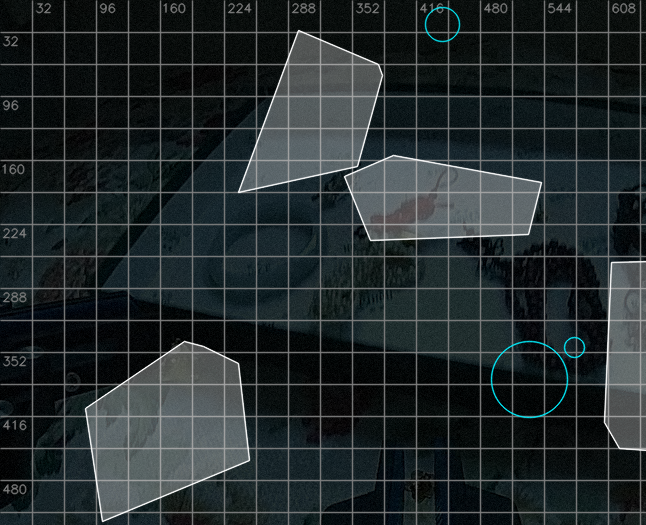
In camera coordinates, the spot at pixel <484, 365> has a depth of 173 mm.
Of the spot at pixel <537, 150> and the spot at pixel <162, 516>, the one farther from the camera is the spot at pixel <537, 150>.
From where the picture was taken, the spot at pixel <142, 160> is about 439 mm away.
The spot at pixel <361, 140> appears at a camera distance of 364 mm.
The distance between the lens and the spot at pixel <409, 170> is 325 mm.
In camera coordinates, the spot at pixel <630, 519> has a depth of 149 mm.
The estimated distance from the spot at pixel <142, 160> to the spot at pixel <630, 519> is 435 mm.
